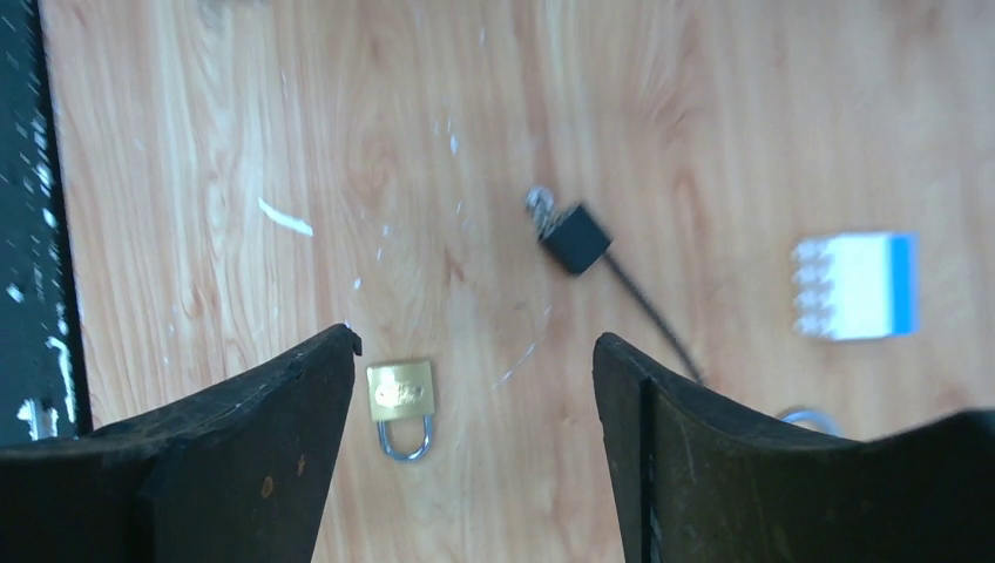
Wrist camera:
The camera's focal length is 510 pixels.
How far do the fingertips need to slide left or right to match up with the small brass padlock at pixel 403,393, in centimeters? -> 4.5 left
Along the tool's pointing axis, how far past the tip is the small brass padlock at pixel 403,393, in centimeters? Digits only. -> 5.2
